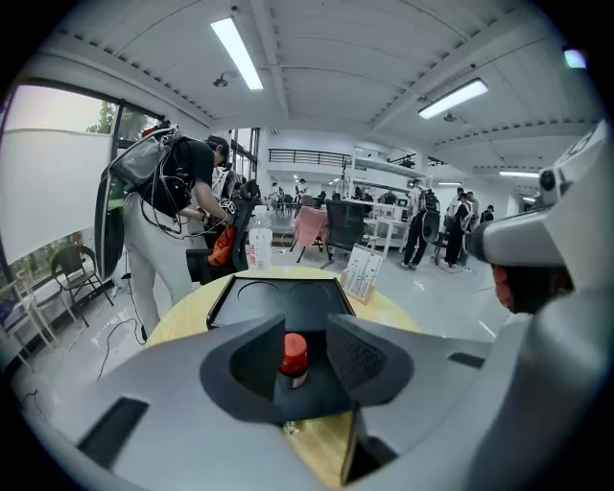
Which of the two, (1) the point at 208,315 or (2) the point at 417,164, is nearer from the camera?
(1) the point at 208,315

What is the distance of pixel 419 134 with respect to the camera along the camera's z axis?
2438mm

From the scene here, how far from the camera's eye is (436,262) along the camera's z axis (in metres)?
2.690

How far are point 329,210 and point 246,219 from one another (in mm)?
1086

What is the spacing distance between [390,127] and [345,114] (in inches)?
43.60

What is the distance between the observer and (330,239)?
193.6cm

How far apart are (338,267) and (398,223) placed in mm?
1331

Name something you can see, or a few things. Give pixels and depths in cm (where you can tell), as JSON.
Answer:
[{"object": "small bottle", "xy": [295, 358]}, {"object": "box", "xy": [289, 292], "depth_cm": 28.7}, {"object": "person", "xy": [166, 220]}]

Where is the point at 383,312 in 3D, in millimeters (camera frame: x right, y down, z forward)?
(201, 178, 337)

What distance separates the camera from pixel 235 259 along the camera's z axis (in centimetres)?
99.6

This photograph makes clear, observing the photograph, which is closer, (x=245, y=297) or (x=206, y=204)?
(x=245, y=297)

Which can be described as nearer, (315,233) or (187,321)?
(187,321)

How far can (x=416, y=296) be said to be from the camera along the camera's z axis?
1615mm

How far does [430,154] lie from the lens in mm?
2720

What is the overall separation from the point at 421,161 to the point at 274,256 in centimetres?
419.8

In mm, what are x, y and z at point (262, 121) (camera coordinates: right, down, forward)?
(-1015, -2813, 2612)

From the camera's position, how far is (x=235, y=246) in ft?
3.342

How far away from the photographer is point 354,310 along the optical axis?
1.129 ft
